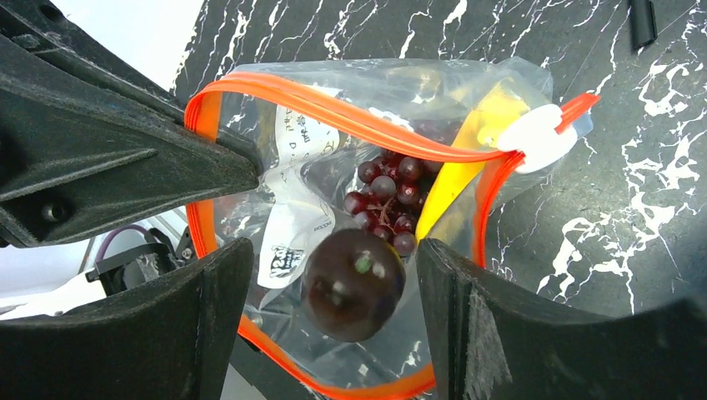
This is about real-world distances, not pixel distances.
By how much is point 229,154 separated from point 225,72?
430mm

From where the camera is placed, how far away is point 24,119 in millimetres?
110

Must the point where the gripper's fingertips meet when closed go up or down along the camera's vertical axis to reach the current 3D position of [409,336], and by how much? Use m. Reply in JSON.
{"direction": "down", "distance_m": 0.112}

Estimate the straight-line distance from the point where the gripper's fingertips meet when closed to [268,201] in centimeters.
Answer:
4.1

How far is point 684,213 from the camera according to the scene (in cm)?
26.2

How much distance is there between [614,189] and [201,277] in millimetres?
309

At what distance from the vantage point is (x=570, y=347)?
0.166 feet

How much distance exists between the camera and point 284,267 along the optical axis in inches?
7.82

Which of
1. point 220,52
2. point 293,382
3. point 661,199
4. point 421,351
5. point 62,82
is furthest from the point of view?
point 220,52

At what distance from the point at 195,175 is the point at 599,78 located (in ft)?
1.045

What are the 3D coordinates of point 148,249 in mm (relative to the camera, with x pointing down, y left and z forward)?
(47, 209, 365)

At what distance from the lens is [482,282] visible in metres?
0.094

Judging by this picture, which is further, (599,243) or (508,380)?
(599,243)

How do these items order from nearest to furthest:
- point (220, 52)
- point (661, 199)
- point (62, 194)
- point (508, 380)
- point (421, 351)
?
1. point (508, 380)
2. point (62, 194)
3. point (661, 199)
4. point (421, 351)
5. point (220, 52)

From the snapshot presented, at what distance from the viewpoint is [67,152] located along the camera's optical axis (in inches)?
4.70

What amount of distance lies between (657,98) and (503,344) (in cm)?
30.7

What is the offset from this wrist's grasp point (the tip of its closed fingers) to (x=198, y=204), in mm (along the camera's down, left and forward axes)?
(-17, 57, 2)

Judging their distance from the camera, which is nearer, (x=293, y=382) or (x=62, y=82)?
(x=62, y=82)

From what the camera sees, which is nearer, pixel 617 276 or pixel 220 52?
pixel 617 276

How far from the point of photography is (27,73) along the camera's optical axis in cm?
9.8

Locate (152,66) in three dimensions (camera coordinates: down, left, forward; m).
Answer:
(-0.215, 0.315, 0.560)

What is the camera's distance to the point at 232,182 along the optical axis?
0.438 ft

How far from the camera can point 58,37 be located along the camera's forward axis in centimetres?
11.1

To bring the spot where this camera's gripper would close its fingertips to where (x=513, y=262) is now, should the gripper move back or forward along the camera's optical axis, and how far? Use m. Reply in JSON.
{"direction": "forward", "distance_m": 0.163}

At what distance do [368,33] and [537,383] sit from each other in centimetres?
40.0

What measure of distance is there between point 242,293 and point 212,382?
0.116ft

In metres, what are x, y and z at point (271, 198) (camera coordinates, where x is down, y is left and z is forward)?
(-0.002, 0.038, 0.168)
